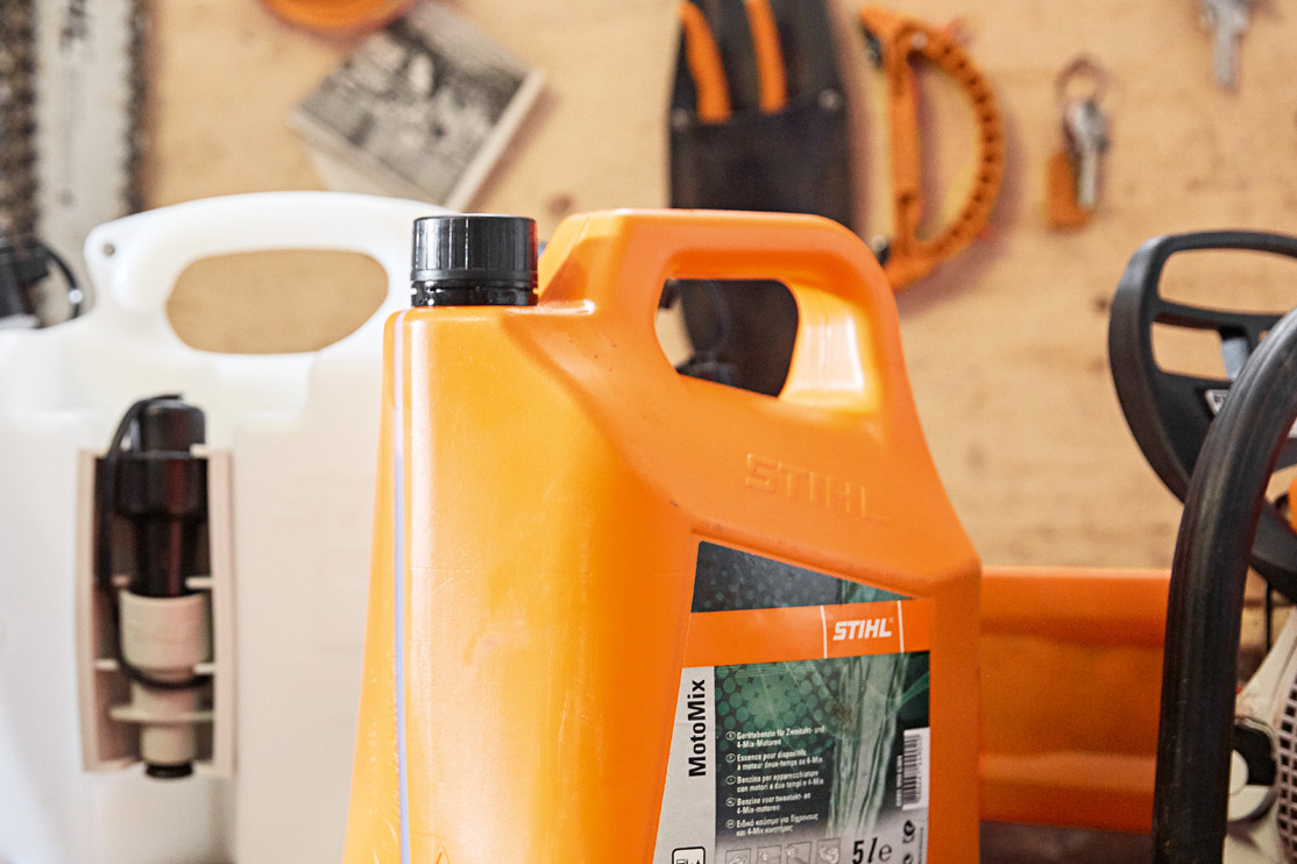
Please tell me whether the orange fuel canister at (660,628) or the tool pouch is farther from the camera.
the tool pouch
Out of the black plastic nozzle at (162,494) and the point at (787,247), which one is the farther away?
the black plastic nozzle at (162,494)
The orange fuel canister at (660,628) from the black plastic nozzle at (162,494), distance? Report lengths in feet.
0.9ft
